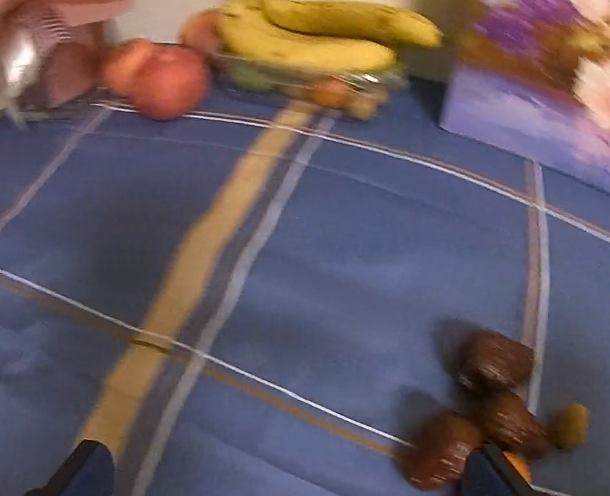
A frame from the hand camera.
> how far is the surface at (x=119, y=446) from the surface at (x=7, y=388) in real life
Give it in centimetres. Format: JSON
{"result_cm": 9.6}
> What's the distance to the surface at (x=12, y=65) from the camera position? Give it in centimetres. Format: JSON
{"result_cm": 28.7}
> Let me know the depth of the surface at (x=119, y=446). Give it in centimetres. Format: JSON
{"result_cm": 19.6}
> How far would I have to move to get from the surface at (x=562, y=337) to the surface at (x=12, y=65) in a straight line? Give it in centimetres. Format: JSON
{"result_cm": 49.0}
